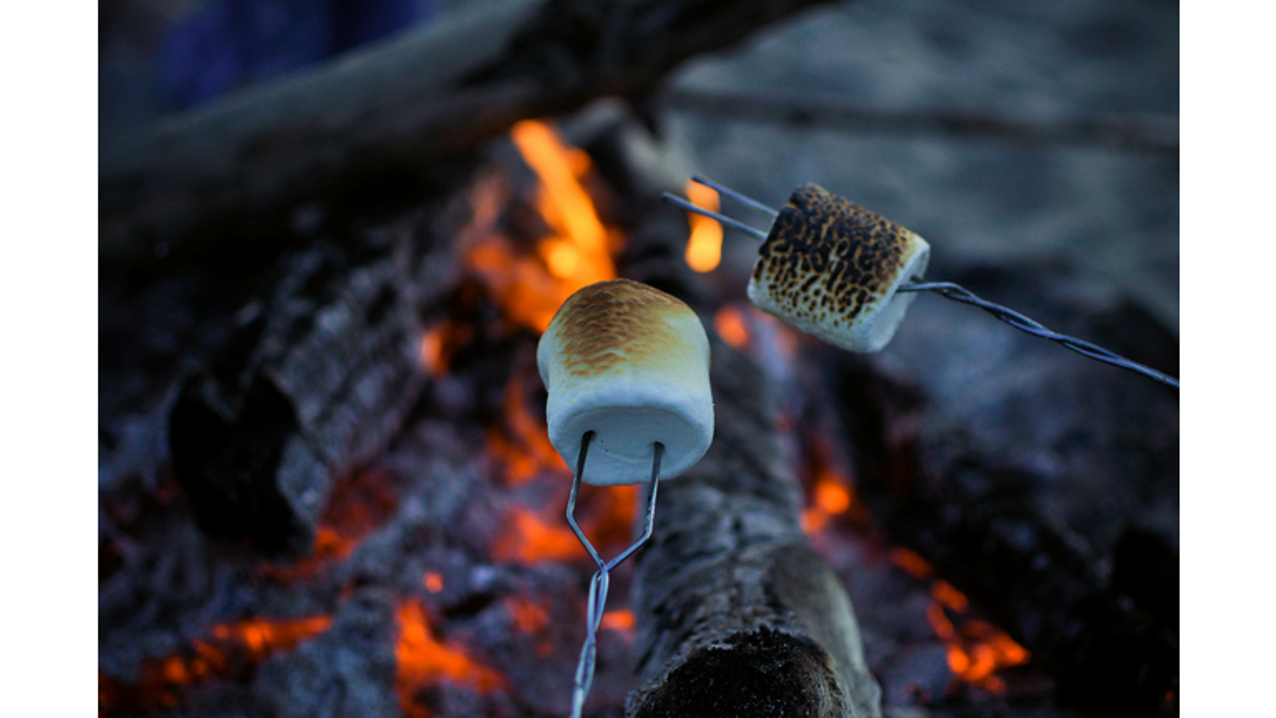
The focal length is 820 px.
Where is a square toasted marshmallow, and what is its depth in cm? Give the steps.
Pixel: (836, 270)
Opposite edges: (765, 241), (911, 301)
Apparent size = √((911 - 765)² + (301 - 241)²) = 158 px
Actual size ≈ 3.3 cm
Distance from the camera = focal length · actual size / apparent size = 820 · 3.3 / 158 = 17.1 cm
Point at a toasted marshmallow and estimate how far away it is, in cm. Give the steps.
Pixel: (627, 383)
Opposite edges: (605, 281), (647, 481)
Apparent size = √((647 - 605)² + (481 - 281)²) = 204 px
Actual size ≈ 3.9 cm
Distance from the camera = focal length · actual size / apparent size = 820 · 3.9 / 204 = 15.7 cm
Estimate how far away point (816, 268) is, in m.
0.17
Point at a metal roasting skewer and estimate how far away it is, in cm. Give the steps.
Pixel: (944, 291)
Opposite edges: (665, 196), (1173, 381)
Apparent size = √((1173 - 665)² + (381 - 196)²) = 541 px
Actual size ≈ 10.7 cm
Distance from the camera = focal length · actual size / apparent size = 820 · 10.7 / 541 = 16.2 cm
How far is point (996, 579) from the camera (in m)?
0.26
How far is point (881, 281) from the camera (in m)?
0.17
